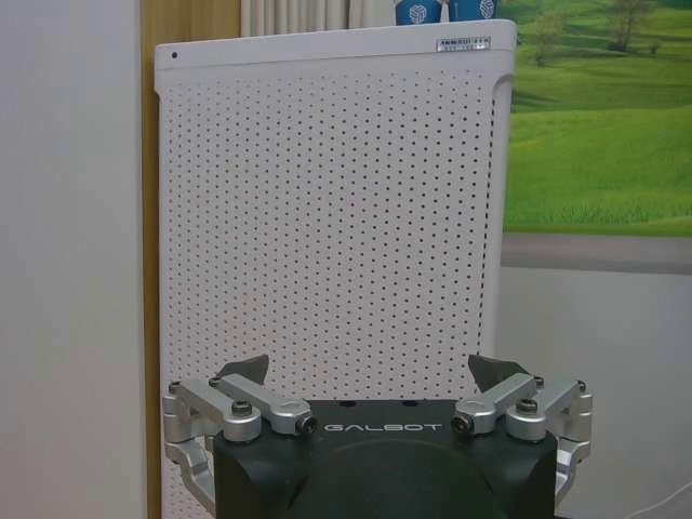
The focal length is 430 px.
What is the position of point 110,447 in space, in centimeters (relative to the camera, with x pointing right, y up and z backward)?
(-41.6, -32.0, -74.8)

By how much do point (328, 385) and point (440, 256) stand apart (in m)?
0.258

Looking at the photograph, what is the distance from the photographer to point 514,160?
3.313ft

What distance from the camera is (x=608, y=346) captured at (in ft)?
3.274

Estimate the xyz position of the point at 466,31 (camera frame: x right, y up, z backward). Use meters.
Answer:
(0.160, 0.311, -0.562)

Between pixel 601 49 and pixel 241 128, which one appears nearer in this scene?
pixel 241 128

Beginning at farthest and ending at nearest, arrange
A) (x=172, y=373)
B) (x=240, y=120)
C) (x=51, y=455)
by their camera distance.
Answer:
1. (x=51, y=455)
2. (x=172, y=373)
3. (x=240, y=120)

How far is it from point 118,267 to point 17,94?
344mm

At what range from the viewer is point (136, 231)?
696 millimetres

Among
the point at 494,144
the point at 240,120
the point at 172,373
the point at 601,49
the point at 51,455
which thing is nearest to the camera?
the point at 494,144

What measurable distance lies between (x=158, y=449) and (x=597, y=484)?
3.300ft

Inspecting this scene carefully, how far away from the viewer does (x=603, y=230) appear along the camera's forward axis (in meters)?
0.978

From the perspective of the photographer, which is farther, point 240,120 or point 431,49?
point 240,120

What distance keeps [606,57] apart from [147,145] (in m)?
0.981

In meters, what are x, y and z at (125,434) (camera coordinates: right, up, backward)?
(-0.384, -0.293, -0.738)

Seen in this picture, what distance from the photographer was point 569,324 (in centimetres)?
101.4

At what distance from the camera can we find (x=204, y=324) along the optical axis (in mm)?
692

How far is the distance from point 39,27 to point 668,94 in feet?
4.050

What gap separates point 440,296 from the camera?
1.971ft

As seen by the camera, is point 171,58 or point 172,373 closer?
point 171,58

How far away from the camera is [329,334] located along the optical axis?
0.643 m

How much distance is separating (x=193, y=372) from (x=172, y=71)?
0.483 m

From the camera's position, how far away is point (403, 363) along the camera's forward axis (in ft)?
2.042
